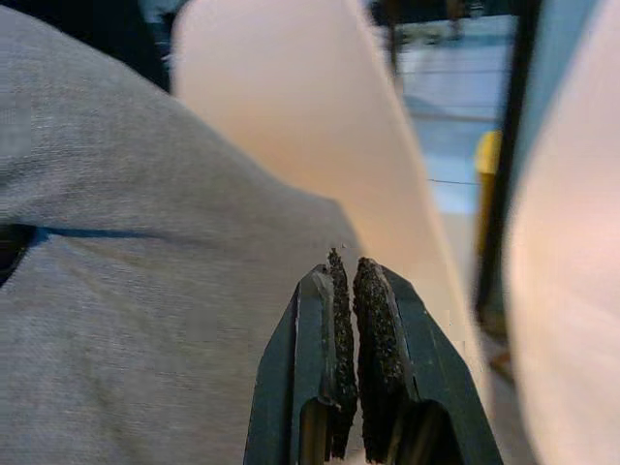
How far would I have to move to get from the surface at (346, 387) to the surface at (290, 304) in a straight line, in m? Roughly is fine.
About 0.02 m.
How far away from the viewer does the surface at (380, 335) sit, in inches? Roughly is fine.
About 3 in.
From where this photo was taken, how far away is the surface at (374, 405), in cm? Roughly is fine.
About 8 cm.
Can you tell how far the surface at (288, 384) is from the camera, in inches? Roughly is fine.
About 3 in.
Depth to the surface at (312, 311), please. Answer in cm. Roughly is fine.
About 8 cm.
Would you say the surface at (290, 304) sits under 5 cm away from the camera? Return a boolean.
False
